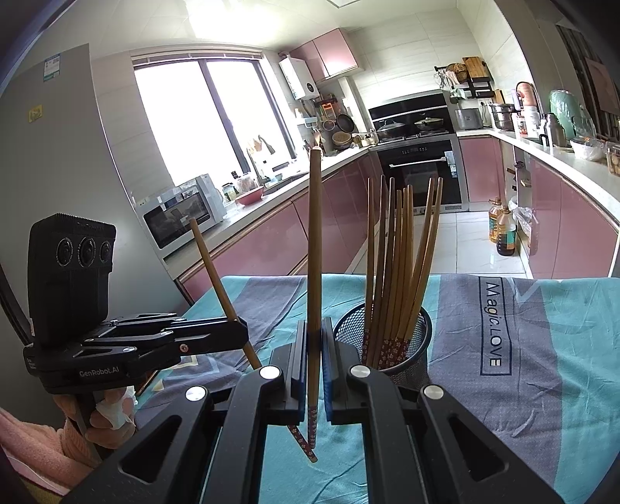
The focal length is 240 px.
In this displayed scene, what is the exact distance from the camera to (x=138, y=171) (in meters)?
0.97

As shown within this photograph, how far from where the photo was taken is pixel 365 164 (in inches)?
80.34

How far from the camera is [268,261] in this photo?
1.05 metres

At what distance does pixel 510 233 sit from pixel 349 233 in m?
1.19

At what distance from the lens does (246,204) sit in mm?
1212

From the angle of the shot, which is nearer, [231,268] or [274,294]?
[274,294]

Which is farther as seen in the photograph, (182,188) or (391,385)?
(182,188)

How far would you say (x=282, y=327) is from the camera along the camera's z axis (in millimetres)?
379

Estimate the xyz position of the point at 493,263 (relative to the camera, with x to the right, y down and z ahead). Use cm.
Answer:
(120.3, -3.8, 124.3)

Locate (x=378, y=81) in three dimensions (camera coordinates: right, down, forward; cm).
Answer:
(73.4, -207.2, 195.7)

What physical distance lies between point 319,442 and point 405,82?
9.445ft

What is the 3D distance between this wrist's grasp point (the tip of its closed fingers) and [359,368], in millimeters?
52

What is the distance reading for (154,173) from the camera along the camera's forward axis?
1059 mm

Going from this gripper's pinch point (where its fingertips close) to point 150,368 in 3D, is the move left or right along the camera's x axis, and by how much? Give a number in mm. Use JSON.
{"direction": "left", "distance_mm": 79}

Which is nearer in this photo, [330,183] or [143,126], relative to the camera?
[143,126]

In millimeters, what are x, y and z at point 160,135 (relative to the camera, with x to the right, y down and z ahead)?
(-981, -866, 1140)

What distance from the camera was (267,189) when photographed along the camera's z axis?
1477 millimetres

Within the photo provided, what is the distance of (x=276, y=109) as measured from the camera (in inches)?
78.88

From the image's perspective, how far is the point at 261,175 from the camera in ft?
5.42

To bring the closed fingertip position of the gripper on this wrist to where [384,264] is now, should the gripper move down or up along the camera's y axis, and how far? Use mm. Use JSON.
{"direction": "up", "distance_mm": 40}

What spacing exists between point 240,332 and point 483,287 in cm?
31.2

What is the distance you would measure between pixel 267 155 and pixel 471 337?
60.65 inches

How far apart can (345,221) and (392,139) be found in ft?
3.65

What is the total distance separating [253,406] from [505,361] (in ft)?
0.86

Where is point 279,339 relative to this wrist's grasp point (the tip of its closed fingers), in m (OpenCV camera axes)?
(-0.051, 0.072, 0.227)

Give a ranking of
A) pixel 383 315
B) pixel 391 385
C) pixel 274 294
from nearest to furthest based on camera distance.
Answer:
1. pixel 391 385
2. pixel 383 315
3. pixel 274 294

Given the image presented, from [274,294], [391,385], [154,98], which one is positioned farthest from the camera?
[154,98]
